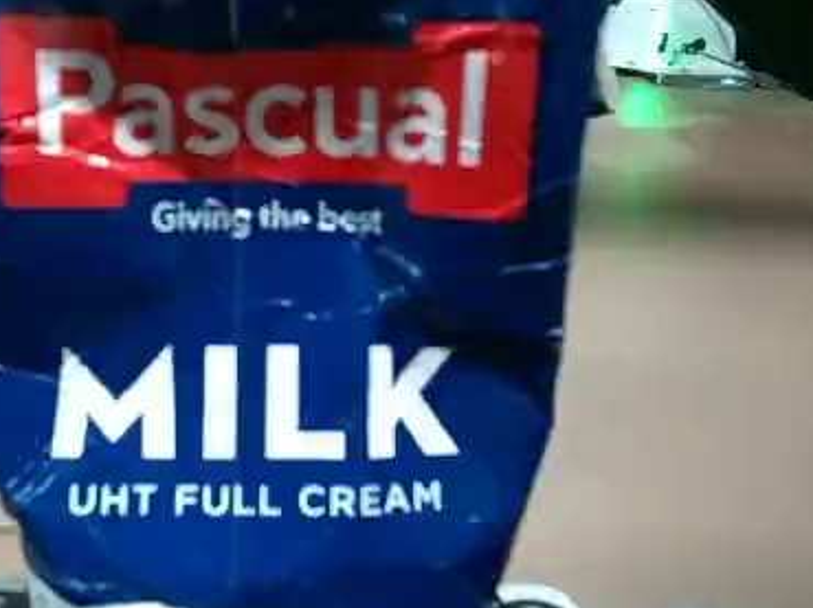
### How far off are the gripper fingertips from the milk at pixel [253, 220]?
That's about 9.7 cm.

